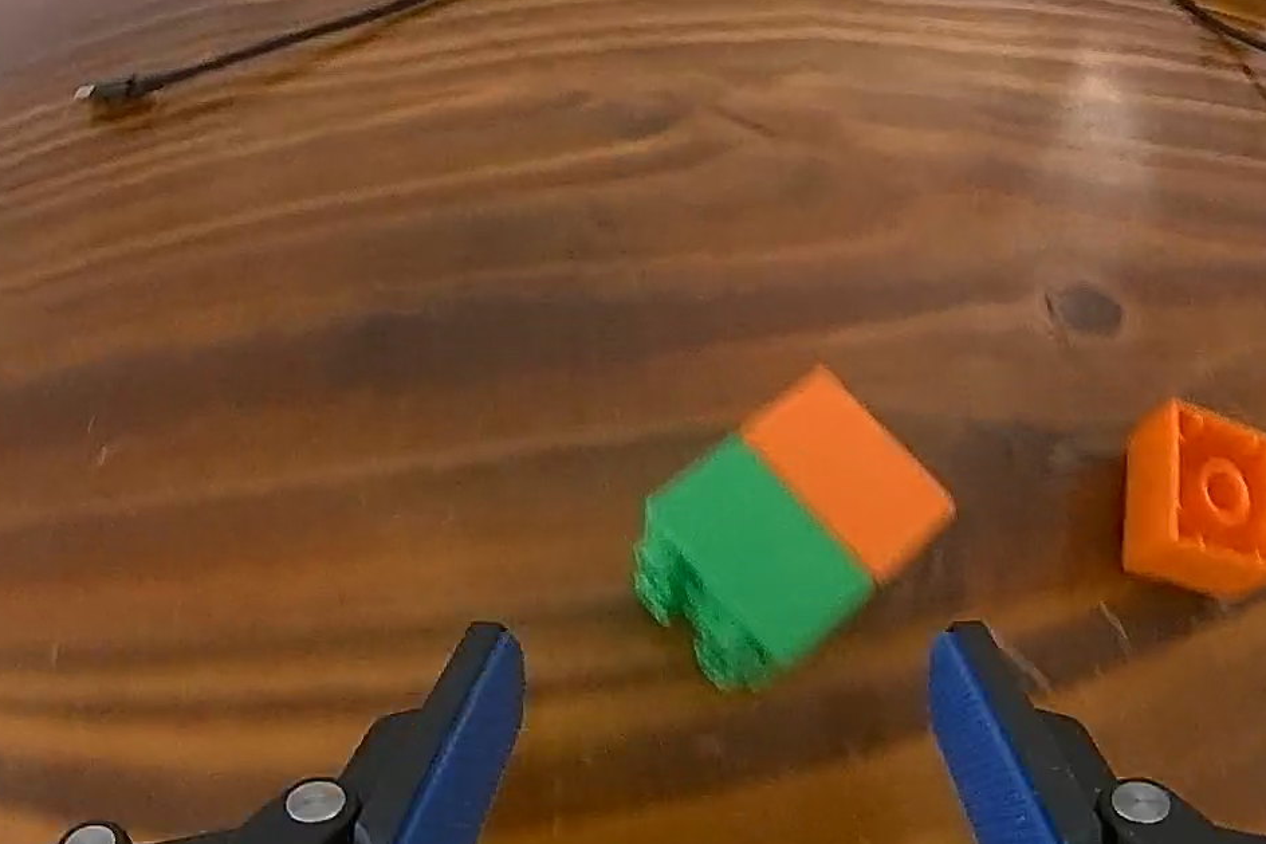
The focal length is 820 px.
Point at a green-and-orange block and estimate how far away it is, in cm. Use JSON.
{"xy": [803, 509], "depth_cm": 12.2}
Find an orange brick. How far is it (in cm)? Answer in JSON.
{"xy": [818, 443], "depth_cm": 12.7}
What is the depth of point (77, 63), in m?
0.192
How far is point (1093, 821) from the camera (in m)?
0.071
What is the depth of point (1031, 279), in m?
0.187
